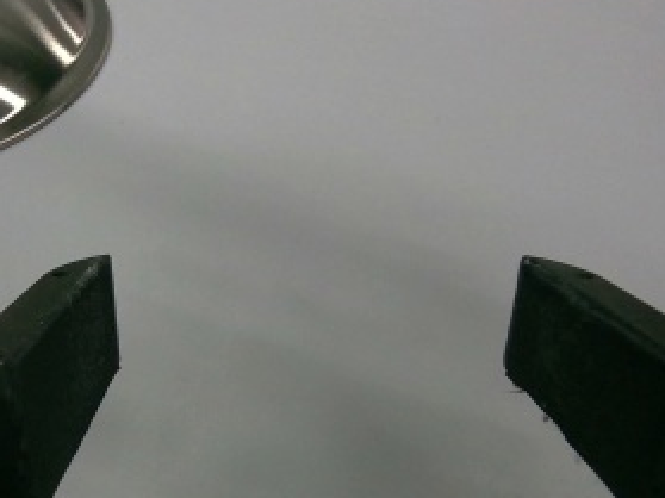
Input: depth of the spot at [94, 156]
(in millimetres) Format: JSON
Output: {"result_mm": 162}
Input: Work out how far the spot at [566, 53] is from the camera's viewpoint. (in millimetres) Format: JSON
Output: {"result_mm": 230}
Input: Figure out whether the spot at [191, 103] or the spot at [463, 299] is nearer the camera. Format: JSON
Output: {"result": "spot at [463, 299]"}
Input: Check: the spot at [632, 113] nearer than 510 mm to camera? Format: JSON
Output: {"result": true}
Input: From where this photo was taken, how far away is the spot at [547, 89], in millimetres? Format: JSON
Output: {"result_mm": 214}
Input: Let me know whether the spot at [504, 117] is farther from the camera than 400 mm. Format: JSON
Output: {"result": false}
